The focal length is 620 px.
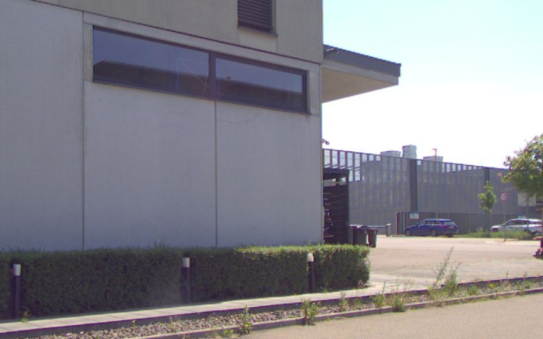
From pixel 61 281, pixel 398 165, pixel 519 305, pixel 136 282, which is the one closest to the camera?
pixel 61 281

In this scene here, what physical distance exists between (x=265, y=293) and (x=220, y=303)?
69.0 inches

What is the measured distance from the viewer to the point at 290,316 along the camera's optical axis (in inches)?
374

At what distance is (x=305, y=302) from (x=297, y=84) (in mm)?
6197

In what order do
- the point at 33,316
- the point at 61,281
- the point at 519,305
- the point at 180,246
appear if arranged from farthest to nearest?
the point at 519,305 > the point at 180,246 > the point at 61,281 > the point at 33,316

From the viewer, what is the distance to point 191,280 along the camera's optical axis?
1021 centimetres

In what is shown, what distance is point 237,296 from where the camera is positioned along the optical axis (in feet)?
34.5

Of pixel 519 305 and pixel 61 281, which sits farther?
pixel 519 305

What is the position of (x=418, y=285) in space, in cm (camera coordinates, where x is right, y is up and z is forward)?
(286, -224, 1302)

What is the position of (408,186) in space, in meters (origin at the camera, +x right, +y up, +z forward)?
(15.81, -2.09, 77.85)

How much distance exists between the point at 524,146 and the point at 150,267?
1622 inches

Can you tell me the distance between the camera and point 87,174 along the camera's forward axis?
33.5ft

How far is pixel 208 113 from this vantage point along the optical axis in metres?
12.1

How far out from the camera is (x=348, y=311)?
10252mm

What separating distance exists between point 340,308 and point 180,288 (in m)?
2.65

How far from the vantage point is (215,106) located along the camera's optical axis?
12242mm

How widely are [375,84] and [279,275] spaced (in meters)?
7.26

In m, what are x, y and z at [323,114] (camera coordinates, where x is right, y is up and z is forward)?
(1.10, 1.17, 14.38)

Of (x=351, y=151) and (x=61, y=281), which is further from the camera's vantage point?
(x=351, y=151)

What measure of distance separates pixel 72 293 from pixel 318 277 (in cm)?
538

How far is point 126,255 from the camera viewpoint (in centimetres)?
922

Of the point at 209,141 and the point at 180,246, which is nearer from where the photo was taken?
the point at 180,246

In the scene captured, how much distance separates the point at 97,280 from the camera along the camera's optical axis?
29.0 feet
